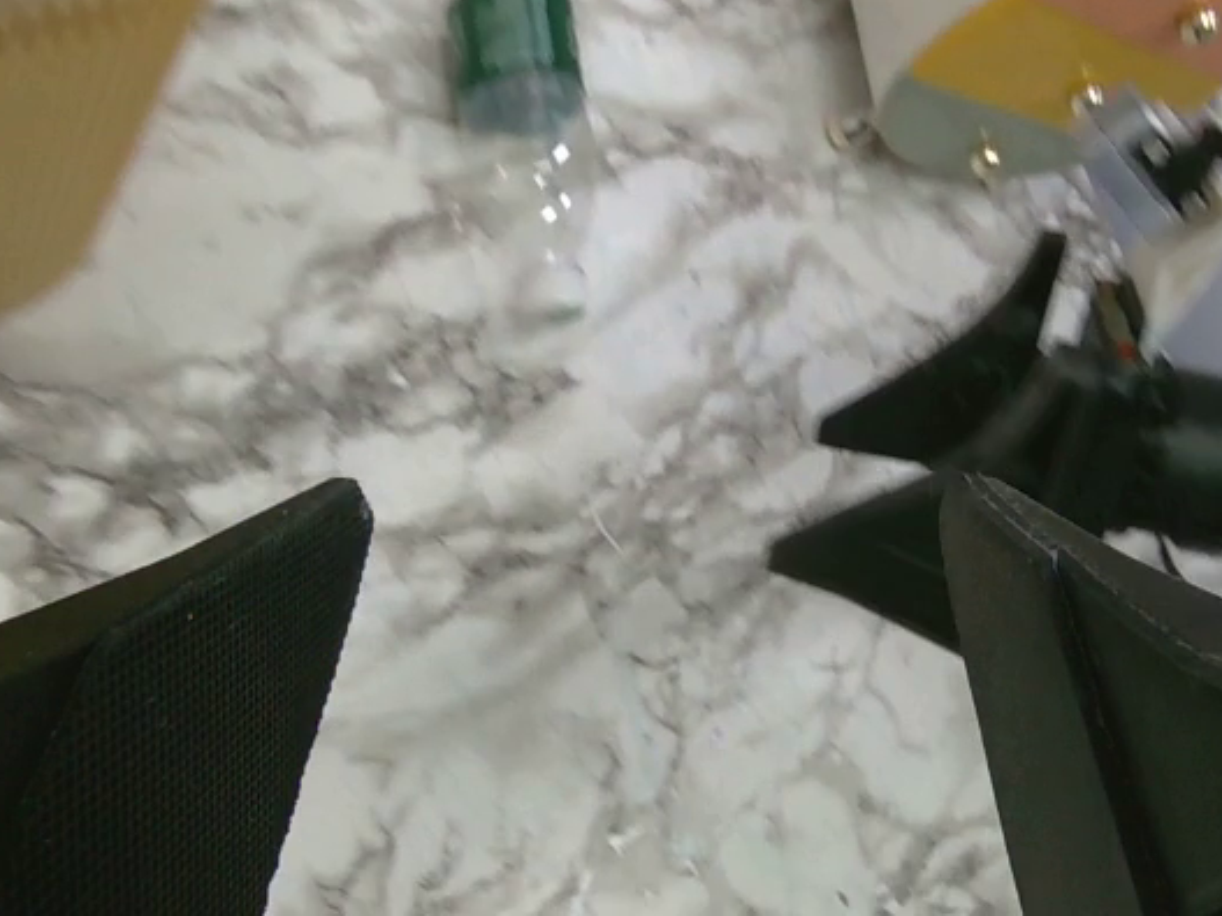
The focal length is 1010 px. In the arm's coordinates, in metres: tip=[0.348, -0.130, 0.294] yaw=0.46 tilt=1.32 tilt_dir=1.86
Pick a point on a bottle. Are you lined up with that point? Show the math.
Bottle: pixel (508, 12)
Going straight down, the gripper lands at: (221, 671)
Error right in the image ≈ 0.064 m
Error up in the image ≈ 0.295 m
Image right, in the arm's axes = (cos(yaw), sin(yaw)) = (cos(0.46), sin(0.46)) = (0.896, 0.444)
Image up, in the arm's axes = (-sin(yaw), cos(yaw)) = (-0.444, 0.896)
Move = error right * image right + error up * image up = 0.064 * (0.896, 0.444) + 0.295 * (-0.444, 0.896) = (-0.074, 0.293) m
Target = tip + move = (0.348, -0.130) + (-0.074, 0.293) = (0.274, 0.163) m
Distance to move = sqrt((-0.074)^2 + 0.293^2) = 0.302 m
Lined up (within 0.02 m)? 0.302 >= 0.02, so no
